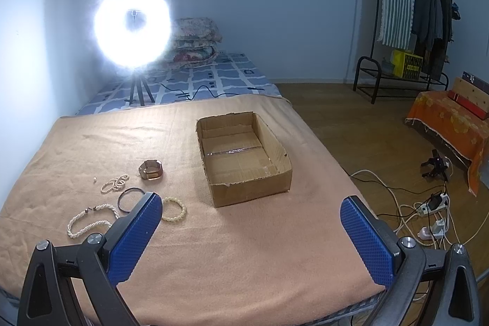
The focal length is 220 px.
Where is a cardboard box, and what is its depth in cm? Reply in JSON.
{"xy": [247, 165], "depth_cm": 51.0}
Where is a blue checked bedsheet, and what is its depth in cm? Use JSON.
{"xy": [231, 74], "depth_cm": 123.3}
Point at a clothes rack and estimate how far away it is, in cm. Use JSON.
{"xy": [388, 92], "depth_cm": 200.3}
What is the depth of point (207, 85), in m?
1.06
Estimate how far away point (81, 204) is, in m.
0.36
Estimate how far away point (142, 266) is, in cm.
27.8
